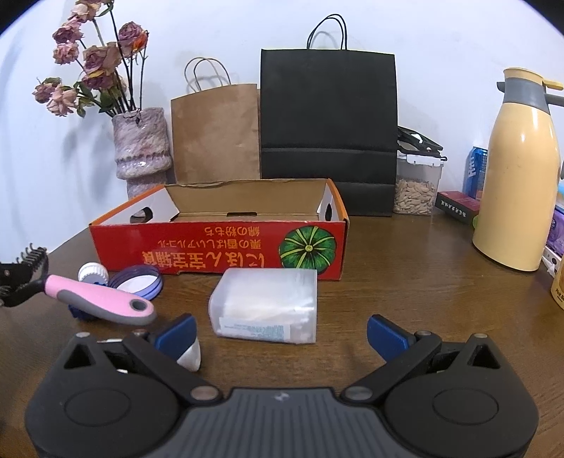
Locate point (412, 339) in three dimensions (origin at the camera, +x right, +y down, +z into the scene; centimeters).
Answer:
(5.0, 3.3, 8.8)

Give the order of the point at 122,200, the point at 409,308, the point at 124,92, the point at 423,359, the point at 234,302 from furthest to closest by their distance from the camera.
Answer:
the point at 122,200 > the point at 124,92 > the point at 409,308 > the point at 234,302 > the point at 423,359

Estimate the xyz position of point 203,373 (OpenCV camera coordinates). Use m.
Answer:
(-0.060, 0.091, 0.179)

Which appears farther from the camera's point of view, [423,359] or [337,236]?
[337,236]

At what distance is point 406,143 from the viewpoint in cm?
43.9

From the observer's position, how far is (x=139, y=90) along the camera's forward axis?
50.1cm

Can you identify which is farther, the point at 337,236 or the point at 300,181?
the point at 300,181

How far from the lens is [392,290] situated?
0.884 ft

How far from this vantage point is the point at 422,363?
6.9 cm

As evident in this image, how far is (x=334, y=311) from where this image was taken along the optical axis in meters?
0.245

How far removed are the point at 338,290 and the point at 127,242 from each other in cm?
26.0

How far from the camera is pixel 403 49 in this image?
16.59 inches

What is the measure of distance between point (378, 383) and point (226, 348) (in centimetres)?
16.6

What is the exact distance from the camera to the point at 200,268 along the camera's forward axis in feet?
0.978

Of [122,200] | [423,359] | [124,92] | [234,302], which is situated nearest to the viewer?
[423,359]

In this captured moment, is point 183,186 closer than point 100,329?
No

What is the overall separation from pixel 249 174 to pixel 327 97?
22.0cm

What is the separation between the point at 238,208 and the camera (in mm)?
499

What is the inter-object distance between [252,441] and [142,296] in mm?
260

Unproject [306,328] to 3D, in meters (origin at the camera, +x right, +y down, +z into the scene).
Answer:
(0.018, 0.056, 0.192)

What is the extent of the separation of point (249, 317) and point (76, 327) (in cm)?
20.2

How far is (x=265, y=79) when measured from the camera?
0.404m

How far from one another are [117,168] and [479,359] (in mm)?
642
